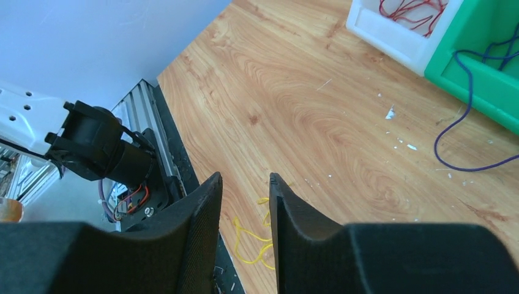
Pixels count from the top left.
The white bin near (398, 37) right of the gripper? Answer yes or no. Yes.
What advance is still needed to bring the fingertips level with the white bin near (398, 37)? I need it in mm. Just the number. 162
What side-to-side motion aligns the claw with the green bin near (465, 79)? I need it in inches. right: 6.6
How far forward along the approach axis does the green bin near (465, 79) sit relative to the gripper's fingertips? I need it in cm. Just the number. 8.8
